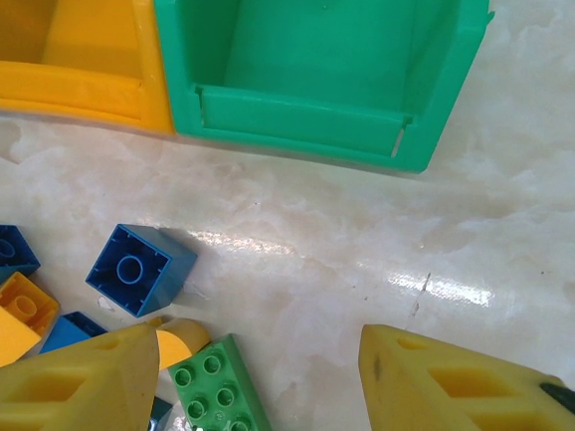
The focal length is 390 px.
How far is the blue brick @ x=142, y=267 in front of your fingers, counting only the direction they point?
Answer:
7.9cm
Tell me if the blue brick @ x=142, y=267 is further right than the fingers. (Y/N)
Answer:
N
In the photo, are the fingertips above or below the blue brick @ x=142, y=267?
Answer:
Below
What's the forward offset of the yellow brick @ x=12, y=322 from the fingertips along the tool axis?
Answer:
7.9cm
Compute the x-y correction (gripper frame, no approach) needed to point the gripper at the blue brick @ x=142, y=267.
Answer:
5.3cm left, 3.5cm down
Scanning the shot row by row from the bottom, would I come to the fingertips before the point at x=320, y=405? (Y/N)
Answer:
N
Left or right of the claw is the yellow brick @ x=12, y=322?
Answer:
Left
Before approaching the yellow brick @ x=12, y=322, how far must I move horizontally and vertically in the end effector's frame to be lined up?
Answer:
12.3cm left, 6.9cm down
